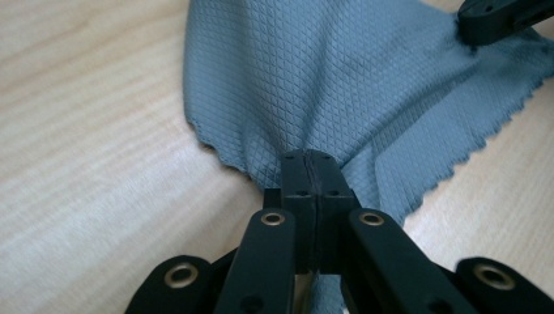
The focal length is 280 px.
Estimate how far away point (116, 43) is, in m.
0.14
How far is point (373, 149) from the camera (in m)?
0.11
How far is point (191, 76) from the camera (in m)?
0.12
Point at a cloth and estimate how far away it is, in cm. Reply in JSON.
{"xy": [349, 79], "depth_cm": 11.2}
